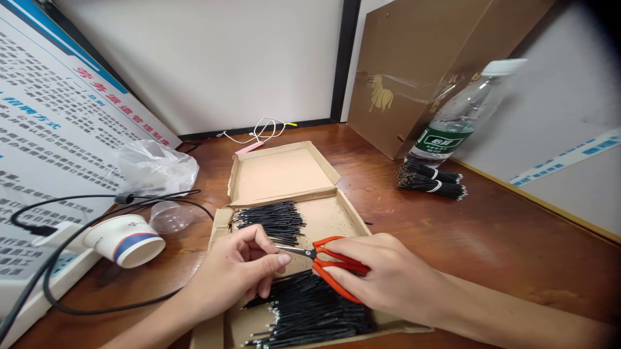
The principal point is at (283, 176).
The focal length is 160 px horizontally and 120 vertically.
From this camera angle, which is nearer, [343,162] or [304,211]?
[304,211]

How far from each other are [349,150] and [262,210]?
33.0cm

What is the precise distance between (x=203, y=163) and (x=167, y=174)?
0.533 feet

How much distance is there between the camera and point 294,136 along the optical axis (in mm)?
555

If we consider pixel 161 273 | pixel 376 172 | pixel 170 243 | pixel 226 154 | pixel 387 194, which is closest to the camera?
pixel 161 273

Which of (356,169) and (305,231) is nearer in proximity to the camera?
(305,231)

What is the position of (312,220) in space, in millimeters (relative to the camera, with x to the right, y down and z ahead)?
(49, 98, 265)

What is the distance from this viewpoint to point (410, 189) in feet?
1.000

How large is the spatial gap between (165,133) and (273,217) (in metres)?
0.557

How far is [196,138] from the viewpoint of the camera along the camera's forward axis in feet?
2.107

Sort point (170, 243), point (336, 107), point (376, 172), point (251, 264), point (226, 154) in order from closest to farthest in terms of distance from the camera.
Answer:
point (251, 264)
point (170, 243)
point (376, 172)
point (226, 154)
point (336, 107)

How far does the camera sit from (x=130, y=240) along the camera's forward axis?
0.229 m

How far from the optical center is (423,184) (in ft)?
0.899

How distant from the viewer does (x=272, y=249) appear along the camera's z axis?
176 mm

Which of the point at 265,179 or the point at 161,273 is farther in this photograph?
the point at 265,179

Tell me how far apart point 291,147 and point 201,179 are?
26.9 cm

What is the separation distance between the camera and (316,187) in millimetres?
298

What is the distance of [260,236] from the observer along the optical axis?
179 millimetres

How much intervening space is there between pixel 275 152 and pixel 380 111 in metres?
0.301

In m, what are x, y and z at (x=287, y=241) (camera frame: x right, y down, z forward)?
(0.007, 0.132, 0.238)

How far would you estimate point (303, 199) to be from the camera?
0.974ft

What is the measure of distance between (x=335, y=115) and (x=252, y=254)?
0.632 meters

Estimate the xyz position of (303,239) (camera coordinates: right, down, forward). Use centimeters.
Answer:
(3.2, 12.8, 24.1)
